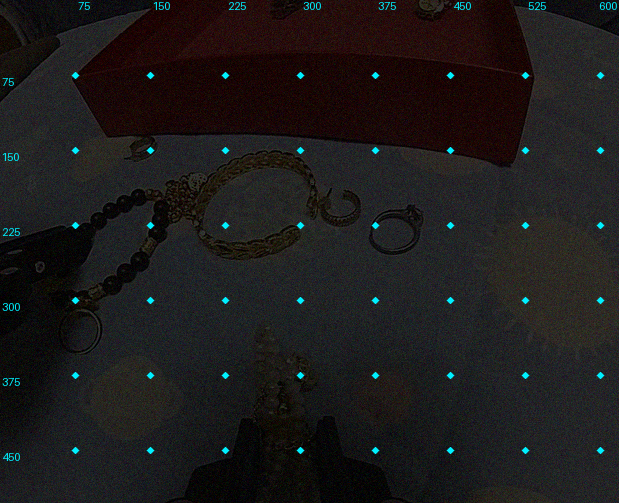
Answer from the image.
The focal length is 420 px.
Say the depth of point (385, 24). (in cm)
28.5 cm
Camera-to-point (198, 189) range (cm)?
19.9 cm
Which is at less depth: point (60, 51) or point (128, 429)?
Point (128, 429)
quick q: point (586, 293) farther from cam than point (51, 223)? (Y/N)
N
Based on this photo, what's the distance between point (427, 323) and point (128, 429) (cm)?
11.5 cm
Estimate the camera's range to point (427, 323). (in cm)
14.4 cm
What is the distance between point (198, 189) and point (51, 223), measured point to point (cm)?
9.3 cm
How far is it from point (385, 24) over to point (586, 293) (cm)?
24.1 cm
